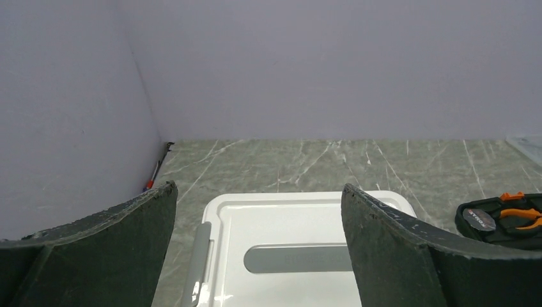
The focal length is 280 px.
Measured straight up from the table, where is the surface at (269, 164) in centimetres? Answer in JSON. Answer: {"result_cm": 0.0}
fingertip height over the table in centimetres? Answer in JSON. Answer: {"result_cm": 35.2}
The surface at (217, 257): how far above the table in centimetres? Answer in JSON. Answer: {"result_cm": 15.7}
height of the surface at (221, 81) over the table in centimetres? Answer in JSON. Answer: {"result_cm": 16.6}
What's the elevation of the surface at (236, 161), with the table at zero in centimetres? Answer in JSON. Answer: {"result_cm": 0.0}
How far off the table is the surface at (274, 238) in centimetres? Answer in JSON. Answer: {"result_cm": 15.6}
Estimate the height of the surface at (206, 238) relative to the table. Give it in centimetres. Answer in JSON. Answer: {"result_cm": 15.7}
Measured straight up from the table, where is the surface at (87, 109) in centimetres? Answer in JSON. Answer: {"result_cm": 22.5}
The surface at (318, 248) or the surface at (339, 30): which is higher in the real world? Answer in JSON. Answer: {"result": "surface at (339, 30)"}
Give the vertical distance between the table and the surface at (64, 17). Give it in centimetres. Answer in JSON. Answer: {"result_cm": 35.3}
